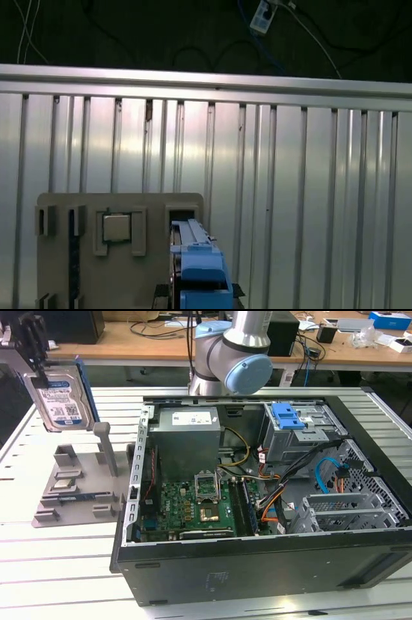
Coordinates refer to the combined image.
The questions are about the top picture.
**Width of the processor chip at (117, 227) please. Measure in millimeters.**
Probably around 32 mm.

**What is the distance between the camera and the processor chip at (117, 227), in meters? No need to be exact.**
0.36 m, roughly.

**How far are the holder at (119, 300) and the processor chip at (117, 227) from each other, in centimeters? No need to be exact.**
About 9 cm, straight-line.

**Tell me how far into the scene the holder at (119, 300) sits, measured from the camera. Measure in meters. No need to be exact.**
It's 0.37 m away.

